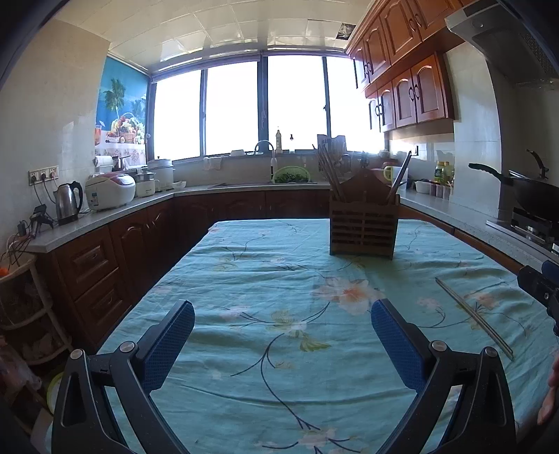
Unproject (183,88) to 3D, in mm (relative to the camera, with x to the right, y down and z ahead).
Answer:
(-1116, -1690, 1779)

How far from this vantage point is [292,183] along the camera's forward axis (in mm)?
1498

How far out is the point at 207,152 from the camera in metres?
2.06

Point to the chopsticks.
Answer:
(475, 316)

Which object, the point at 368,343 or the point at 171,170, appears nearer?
the point at 368,343

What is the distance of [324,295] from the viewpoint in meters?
0.31

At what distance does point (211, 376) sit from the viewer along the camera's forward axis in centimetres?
17.4

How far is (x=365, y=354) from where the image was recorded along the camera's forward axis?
19.6 cm

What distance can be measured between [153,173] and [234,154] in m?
0.79

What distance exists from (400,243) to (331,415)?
47.4cm

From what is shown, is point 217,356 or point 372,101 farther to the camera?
point 372,101

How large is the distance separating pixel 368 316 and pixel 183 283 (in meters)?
0.30

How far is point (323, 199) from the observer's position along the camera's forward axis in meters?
1.47

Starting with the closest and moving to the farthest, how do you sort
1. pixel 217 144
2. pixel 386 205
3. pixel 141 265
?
pixel 386 205, pixel 141 265, pixel 217 144

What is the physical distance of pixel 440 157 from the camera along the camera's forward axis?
1164 mm

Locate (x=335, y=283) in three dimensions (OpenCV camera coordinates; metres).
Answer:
(0.088, 0.074, 0.345)

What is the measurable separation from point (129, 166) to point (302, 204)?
68.71 inches

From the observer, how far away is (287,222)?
69.5 centimetres
